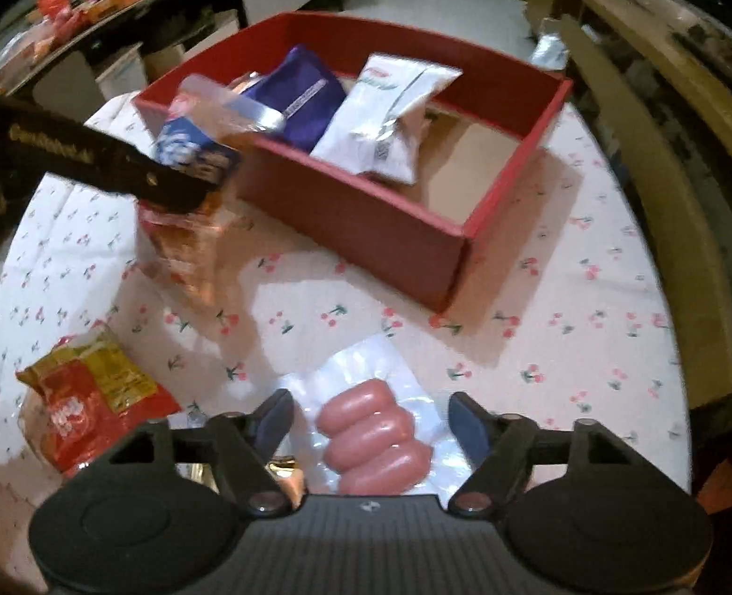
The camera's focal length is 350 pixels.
Question: Point to the box, then give the depth in centimeters.
Answer: (x=366, y=211), 15.3 cm

Question: How far away from the viewer does pixel (x=417, y=340) sit?
Answer: From where the picture was taken, pixel (x=417, y=340) is about 18.6 cm away.

